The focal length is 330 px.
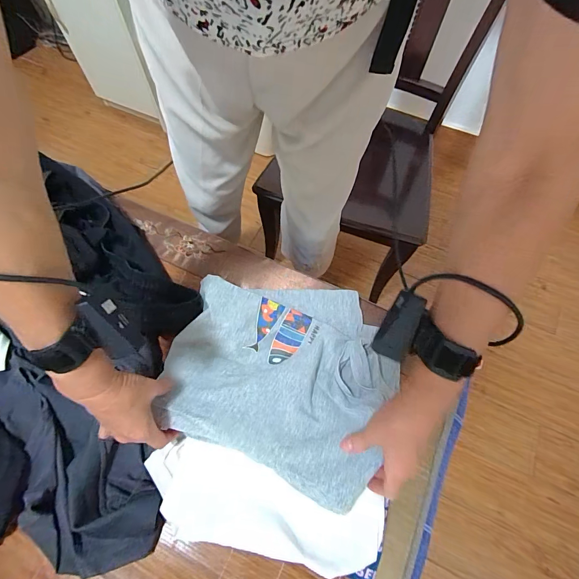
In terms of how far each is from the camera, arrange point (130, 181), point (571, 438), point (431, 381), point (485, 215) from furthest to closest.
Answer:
point (130, 181), point (571, 438), point (431, 381), point (485, 215)

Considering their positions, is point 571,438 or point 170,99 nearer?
point 170,99

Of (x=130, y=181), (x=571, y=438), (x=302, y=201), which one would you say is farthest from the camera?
(x=130, y=181)

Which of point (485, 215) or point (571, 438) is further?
point (571, 438)

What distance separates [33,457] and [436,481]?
0.569 metres

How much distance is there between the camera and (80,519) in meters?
0.429

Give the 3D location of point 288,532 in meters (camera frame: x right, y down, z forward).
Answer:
(-0.001, 0.296, 0.414)

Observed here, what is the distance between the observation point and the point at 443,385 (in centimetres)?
31.9

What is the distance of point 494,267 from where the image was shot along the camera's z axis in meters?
0.286

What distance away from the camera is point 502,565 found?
2.884 feet

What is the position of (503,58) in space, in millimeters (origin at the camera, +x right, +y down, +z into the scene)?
(140, -151, 213)

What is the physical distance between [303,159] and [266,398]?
14.56 inches

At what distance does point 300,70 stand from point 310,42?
2.46 inches

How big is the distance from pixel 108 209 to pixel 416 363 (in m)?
0.583

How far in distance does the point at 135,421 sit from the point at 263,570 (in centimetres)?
26.7

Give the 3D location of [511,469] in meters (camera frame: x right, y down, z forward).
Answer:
(0.641, 0.519, 0.975)

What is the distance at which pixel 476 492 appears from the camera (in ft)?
3.150

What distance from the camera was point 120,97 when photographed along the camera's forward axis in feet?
4.586

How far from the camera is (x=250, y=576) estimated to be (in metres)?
0.440

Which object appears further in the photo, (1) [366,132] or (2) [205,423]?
(1) [366,132]

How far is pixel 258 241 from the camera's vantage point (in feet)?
4.091

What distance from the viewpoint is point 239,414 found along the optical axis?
1.447 feet

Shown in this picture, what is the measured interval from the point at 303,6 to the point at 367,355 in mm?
431
